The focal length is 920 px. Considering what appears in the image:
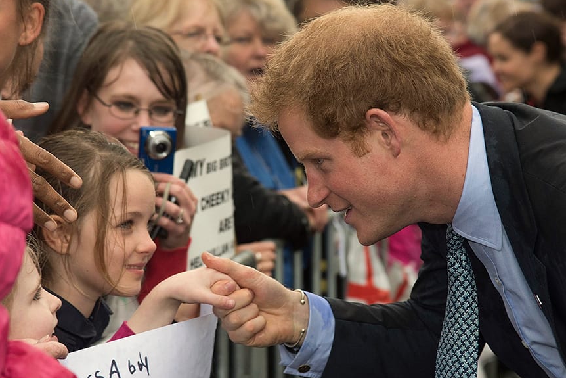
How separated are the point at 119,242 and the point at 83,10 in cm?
185

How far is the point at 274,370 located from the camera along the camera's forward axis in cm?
456

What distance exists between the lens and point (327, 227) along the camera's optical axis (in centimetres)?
498

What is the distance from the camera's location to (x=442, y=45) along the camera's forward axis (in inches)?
106

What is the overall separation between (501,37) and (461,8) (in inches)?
186

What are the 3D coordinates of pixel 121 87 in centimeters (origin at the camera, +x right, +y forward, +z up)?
(-64, 362, 40)

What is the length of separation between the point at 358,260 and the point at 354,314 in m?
2.17

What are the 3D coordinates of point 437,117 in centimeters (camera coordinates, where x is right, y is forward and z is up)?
(44, 262, 20)

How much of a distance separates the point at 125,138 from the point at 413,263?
2.78 metres

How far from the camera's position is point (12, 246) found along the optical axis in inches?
59.1

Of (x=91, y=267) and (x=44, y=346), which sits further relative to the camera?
(x=91, y=267)

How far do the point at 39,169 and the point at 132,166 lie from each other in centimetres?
35

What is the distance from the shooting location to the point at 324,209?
4.83m

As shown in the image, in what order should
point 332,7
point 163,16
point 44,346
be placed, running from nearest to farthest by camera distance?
point 44,346, point 163,16, point 332,7

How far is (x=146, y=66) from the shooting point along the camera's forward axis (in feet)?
12.0

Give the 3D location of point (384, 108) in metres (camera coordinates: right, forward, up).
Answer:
(0.29, 2.58, 0.23)

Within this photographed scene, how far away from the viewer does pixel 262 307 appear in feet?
9.18

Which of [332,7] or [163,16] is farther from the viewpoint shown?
[332,7]

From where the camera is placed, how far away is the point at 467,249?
2.76m

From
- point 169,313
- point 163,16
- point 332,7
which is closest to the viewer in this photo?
point 169,313

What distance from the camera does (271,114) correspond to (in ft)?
8.86

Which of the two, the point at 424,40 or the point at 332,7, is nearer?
the point at 424,40

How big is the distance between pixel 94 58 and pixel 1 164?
7.44ft
